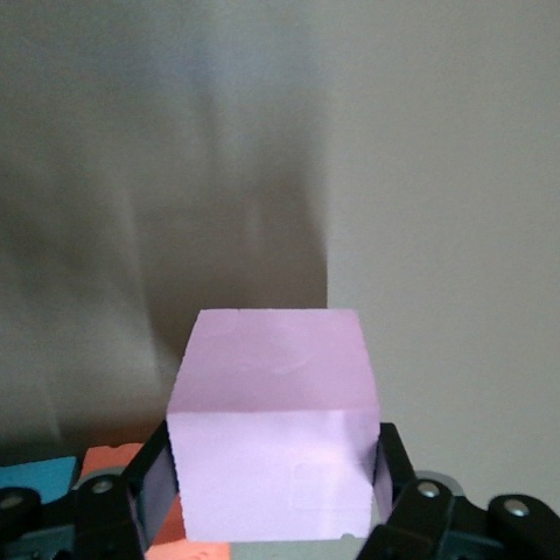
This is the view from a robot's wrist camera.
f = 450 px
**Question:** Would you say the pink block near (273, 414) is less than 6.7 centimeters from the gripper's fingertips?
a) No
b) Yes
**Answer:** b) Yes

